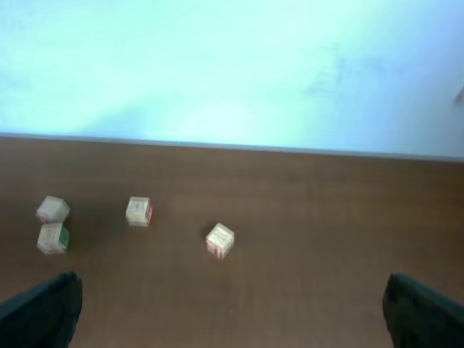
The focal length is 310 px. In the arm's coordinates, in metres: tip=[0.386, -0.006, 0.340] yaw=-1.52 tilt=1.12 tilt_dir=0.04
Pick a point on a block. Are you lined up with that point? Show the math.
Block: at (219, 238)
Spot straight below the gripper: below the image
Error right in the image ~ -0.016 m
Error up in the image ~ 0.183 m
Image right, in the arm's axes = (cos(yaw), sin(yaw)) = (cos(-1.52), sin(-1.52)) = (0.051, -0.999)
Image up, in the arm's axes = (-sin(yaw), cos(yaw)) = (0.999, 0.051)
Move = error right * image right + error up * image up = -0.016 * (0.051, -0.999) + 0.183 * (0.999, 0.051) = (0.182, 0.025) m
Goal = tip + move = (0.386, -0.006) + (0.182, 0.025) = (0.568, 0.019) m
Distance to move = sqrt(0.182**2 + 0.025**2) = 0.184 m
Lined up (within 0.02 m)? 0.184 >= 0.02, so no
